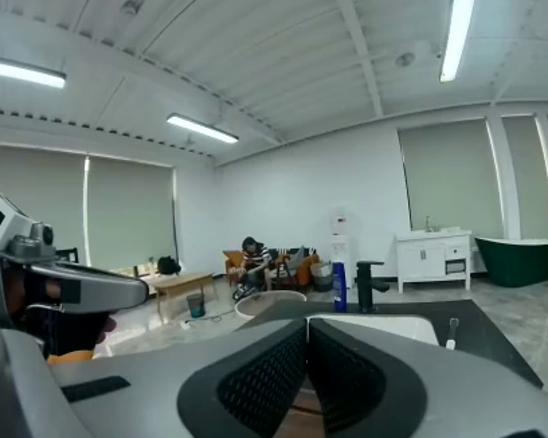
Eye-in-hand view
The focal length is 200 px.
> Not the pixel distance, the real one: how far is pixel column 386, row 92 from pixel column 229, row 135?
7.7ft.
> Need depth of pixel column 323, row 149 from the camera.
11.1ft.
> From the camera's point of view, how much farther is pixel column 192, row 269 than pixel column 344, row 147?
3.1ft.
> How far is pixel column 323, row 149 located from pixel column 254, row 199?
5.5ft.
